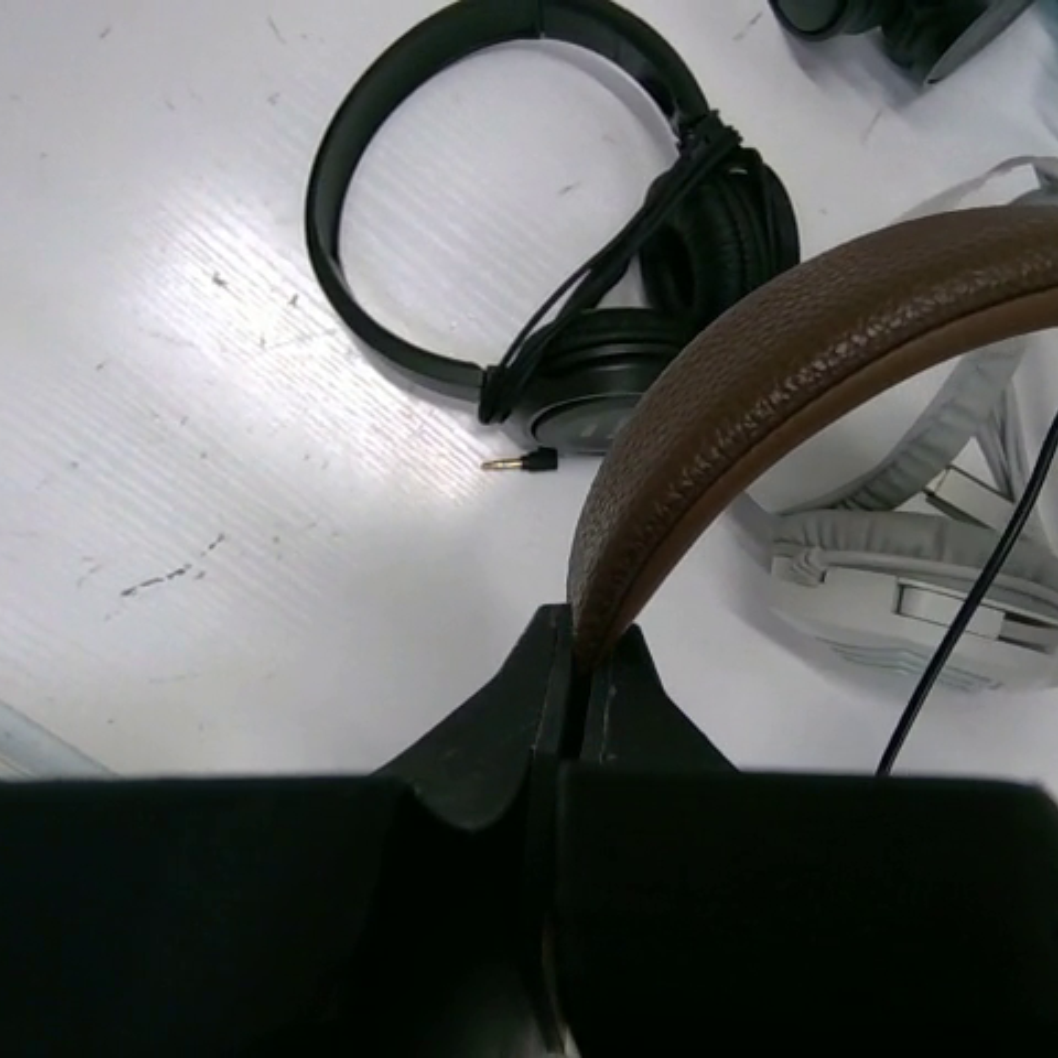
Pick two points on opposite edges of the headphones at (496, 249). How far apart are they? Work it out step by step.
Actual size ≈ 14.4 cm
Opposite edges: (387, 358), (685, 64)
Size in the image = √((685 - 387)² + (358 - 64)²) = 419 px
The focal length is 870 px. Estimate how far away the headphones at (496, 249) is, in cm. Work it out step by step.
Distance = focal length · actual size / size in the image = 870 · 14.4 / 419 = 29.9 cm
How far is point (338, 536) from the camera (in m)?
0.317
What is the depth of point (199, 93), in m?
0.302
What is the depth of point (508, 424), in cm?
32.9
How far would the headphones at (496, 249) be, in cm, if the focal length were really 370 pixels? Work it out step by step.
Distance = focal length · actual size / size in the image = 370 · 14.4 / 419 = 12.7 cm
